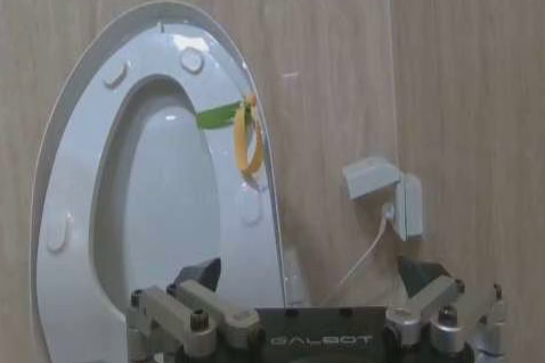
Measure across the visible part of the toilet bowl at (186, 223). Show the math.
Real span: about 37.7 cm
Edge pixels: (34, 204), (278, 235)
Span in the image = sqrt((278 - 34)^2 + (235 - 204)^2) = 246 px
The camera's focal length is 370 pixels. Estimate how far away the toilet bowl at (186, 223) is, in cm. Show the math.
Distance = focal length * real span / span in the image = 370 * 37.7 / 246 = 56.7 cm
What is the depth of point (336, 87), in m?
0.91
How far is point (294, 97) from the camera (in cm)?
90.4
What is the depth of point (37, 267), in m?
0.55
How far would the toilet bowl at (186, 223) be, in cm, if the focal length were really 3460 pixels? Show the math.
Distance = focal length * real span / span in the image = 3460 * 37.7 / 246 = 530.3 cm
